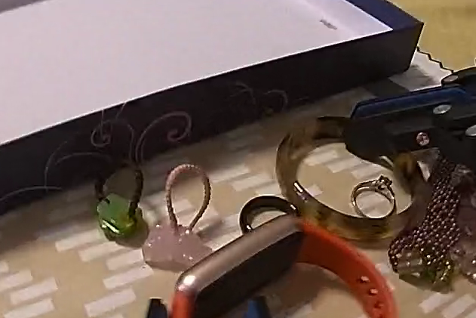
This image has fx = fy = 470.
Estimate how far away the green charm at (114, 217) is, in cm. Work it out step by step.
Real span ≈ 1.6 cm
Opposite edges: (96, 217), (142, 217)
Span in the image = 142 - 96 = 46 px
Depth = focal length × real span / span in the image = 470 × 1.6 / 46 = 16.3 cm
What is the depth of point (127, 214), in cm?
15.9
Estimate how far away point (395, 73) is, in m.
0.242
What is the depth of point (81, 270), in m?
0.150
